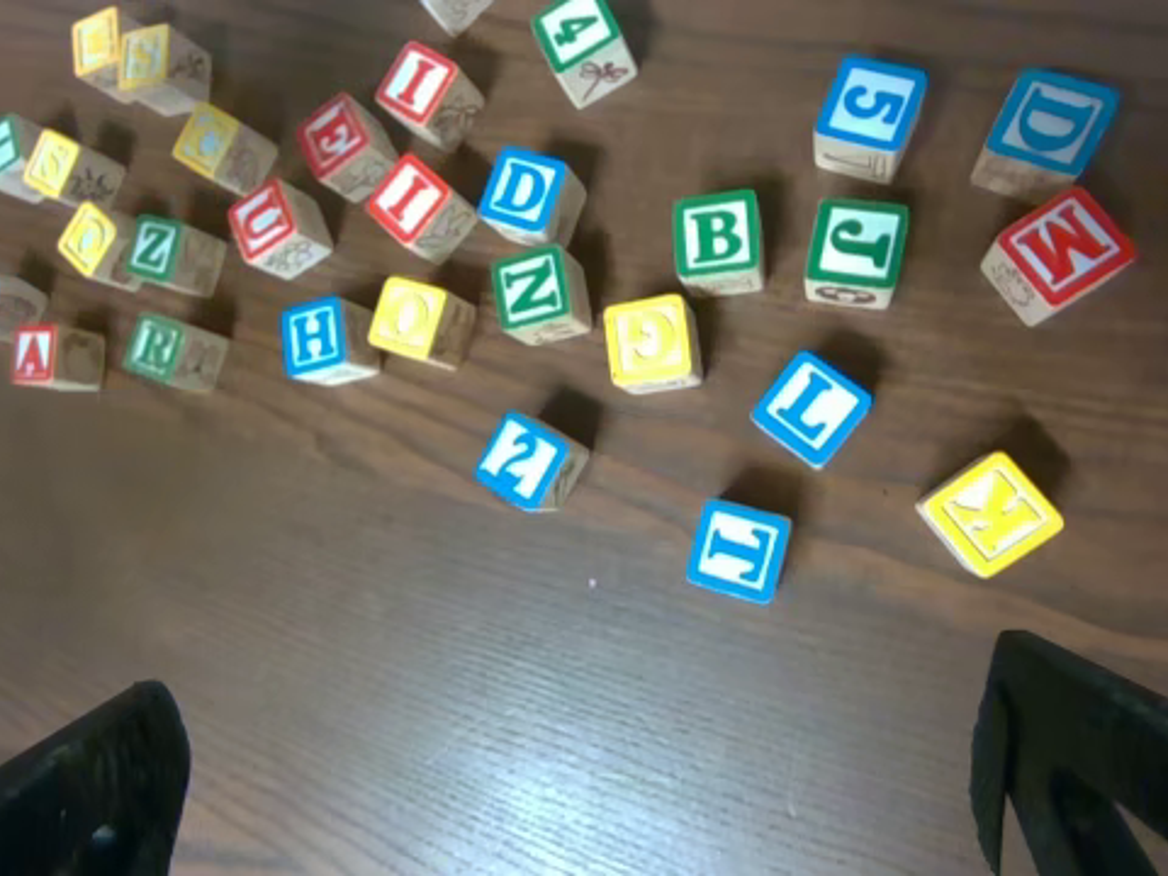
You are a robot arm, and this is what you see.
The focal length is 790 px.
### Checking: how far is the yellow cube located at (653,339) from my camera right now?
Estimated at 29.1 cm.

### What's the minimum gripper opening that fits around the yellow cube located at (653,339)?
That'd be about 3.2 cm.

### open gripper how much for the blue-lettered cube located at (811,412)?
2.9 cm or so.

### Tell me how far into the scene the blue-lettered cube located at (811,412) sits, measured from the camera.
27.1 cm from the camera.

